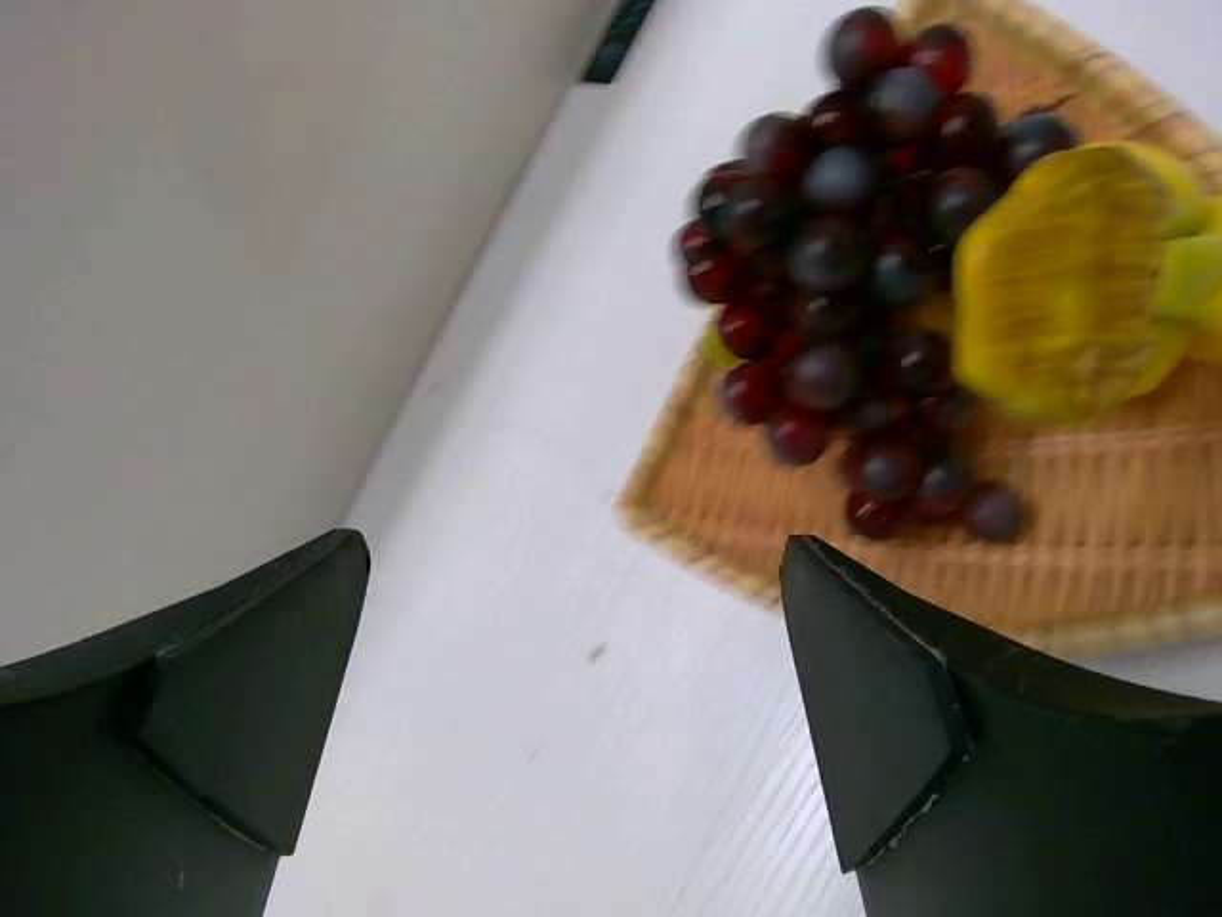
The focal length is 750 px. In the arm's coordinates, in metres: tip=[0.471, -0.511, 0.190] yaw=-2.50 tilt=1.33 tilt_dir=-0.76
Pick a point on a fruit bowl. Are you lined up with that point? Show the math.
Fruit bowl: pixel (1114, 568)
Where the gripper would land if lowered vertically: (837, 653)
Gap right in the picture ≈ 0.089 m
Gap up in the picture ≈ 0.014 m
Picture right, in the arm's axes = (cos(yaw), sin(yaw)) = (cos(-2.50), sin(-2.50)) = (-0.801, -0.598)
Picture up, in the arm's axes = (-sin(yaw), cos(yaw)) = (0.598, -0.801)
Move = gap right × picture right + gap up × picture up = 0.089 × (-0.801, -0.598) + 0.014 × (0.598, -0.801) = (-0.063, -0.064) m
Target = tip + move = (0.471, -0.511) + (-0.063, -0.064) = (0.408, -0.575) m
Distance to move = √((-0.063)² + (-0.064)²) = 0.090 m
Lined up (within 0.02 m)? 0.090 ≥ 0.02, so no
